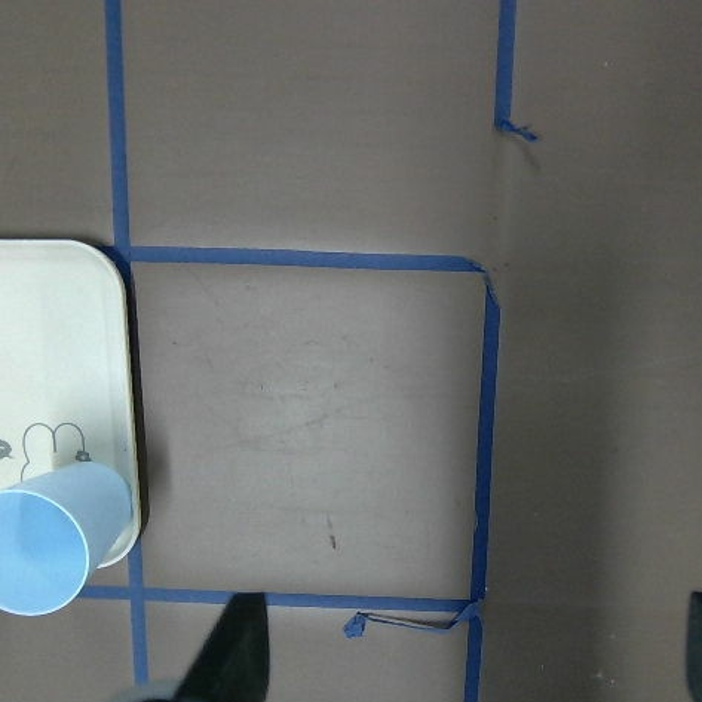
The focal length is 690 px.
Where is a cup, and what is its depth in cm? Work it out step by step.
Position in the image: (33, 540)
Endpoints: (27, 479), (70, 599)
Span in the image = √((70 - 27)² + (599 - 479)²) = 127 px
Physical span ≈ 7.4 cm
Depth = focal length · physical span / span in the image = 690 · 7.4 / 127 = 40.2 cm
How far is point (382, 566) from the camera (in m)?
0.48
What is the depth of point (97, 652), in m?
0.49
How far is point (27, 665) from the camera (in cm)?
49.7
